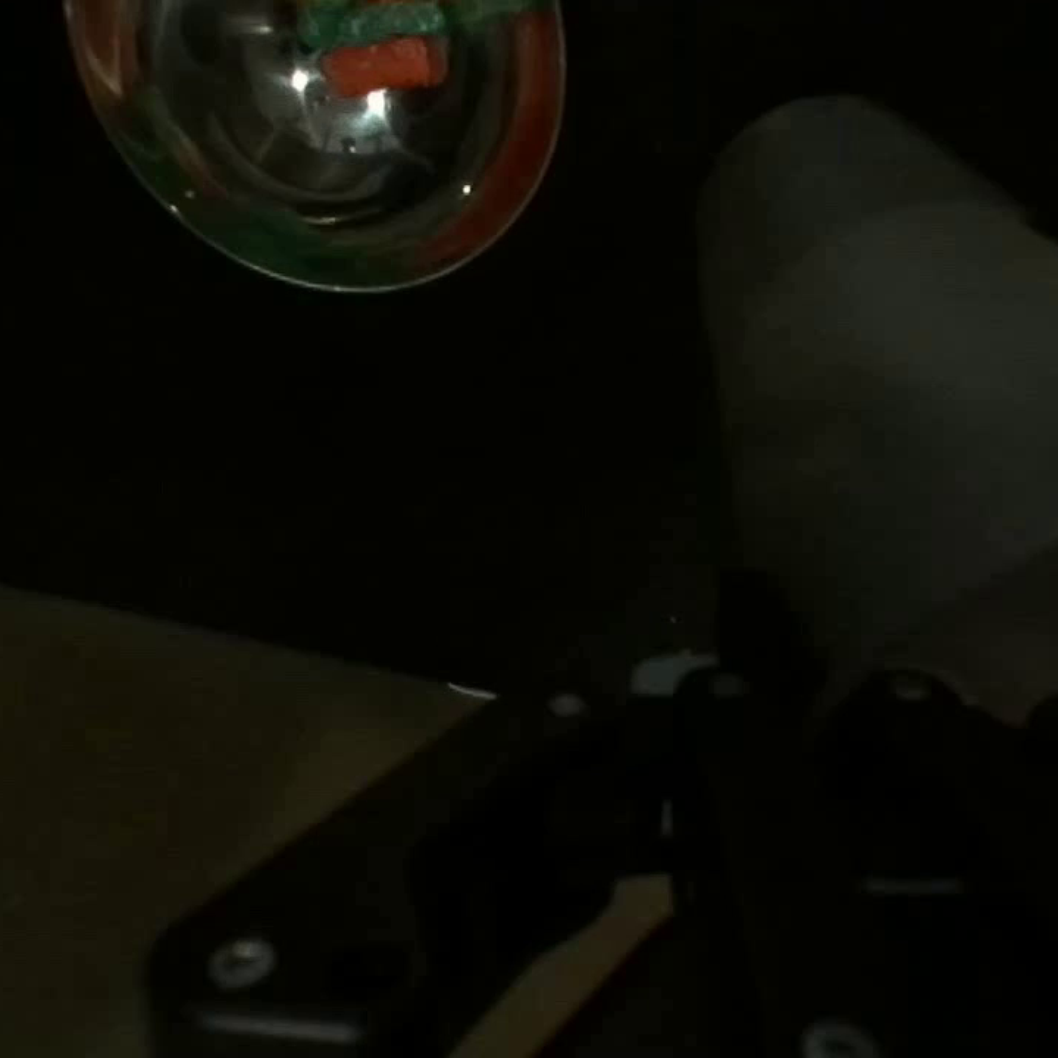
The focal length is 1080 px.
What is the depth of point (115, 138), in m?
0.279
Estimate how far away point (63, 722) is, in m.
0.413
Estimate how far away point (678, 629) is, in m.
0.433
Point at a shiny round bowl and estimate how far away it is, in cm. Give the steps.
Pixel: (335, 244)
Endpoints: (113, 146), (554, 146)
Size in the image = 554 − 113 = 441 px
Actual size ≈ 11.5 cm
Distance = focal length × actual size / size in the image = 1080 × 11.5 / 441 = 28.2 cm
